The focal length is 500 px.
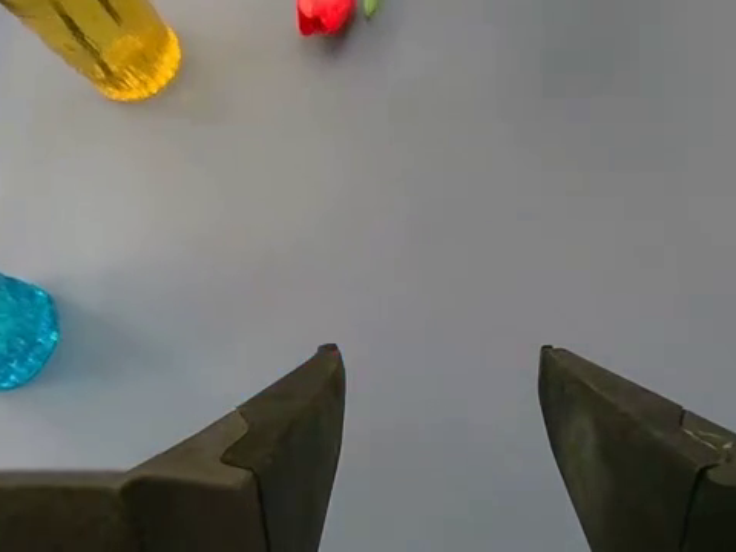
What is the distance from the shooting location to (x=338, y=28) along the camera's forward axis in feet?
0.973

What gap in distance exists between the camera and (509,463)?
0.725ft

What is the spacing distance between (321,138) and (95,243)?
0.146m

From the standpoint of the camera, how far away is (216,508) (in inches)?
1.91

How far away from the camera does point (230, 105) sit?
31.2 centimetres

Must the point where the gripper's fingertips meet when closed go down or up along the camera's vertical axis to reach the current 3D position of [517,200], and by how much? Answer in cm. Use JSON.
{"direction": "up", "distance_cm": 6.0}

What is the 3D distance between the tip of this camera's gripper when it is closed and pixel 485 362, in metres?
0.136

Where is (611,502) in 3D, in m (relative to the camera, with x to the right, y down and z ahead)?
(0.038, 0.035, 0.074)

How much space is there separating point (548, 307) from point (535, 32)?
0.544 ft

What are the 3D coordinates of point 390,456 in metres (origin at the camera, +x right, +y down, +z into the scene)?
(0.011, 0.085, 0.233)

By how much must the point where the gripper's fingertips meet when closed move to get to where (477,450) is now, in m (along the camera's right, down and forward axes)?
(0.034, 0.060, 0.117)

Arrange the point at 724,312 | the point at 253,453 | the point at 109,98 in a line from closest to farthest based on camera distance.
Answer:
the point at 253,453 < the point at 724,312 < the point at 109,98

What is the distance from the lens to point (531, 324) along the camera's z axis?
0.237 metres

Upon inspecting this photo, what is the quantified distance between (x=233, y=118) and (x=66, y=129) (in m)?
0.114

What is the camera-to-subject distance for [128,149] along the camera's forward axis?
0.317 m

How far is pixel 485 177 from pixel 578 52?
0.095 m

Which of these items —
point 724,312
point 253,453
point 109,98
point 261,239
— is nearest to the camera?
point 253,453

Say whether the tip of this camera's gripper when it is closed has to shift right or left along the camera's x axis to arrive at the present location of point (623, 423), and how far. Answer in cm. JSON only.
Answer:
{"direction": "right", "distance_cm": 2.1}

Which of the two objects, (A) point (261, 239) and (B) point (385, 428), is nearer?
(B) point (385, 428)

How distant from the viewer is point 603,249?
24.1cm

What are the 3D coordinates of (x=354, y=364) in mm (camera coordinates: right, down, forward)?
(-6, 44, 249)

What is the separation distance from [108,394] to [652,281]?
0.934 ft

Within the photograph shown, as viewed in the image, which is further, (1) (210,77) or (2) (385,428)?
(1) (210,77)

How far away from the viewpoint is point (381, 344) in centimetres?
24.9

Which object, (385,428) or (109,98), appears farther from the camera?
(109,98)

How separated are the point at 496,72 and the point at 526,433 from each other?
7.84 inches

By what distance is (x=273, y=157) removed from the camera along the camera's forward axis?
0.295 m
